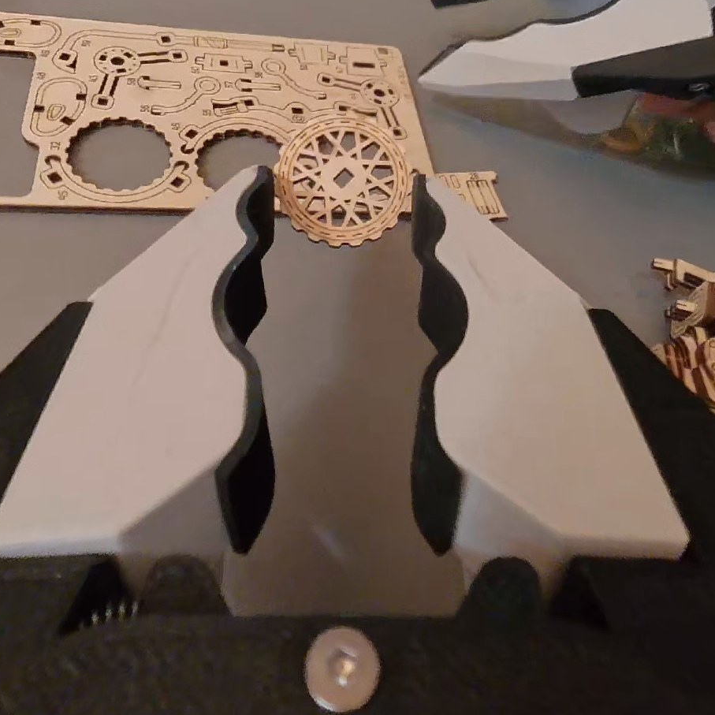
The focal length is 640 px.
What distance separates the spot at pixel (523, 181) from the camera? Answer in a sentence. That's 242 mm.
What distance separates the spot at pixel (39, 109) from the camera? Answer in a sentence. That's 199 mm.
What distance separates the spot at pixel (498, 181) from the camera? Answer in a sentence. That's 239 mm.
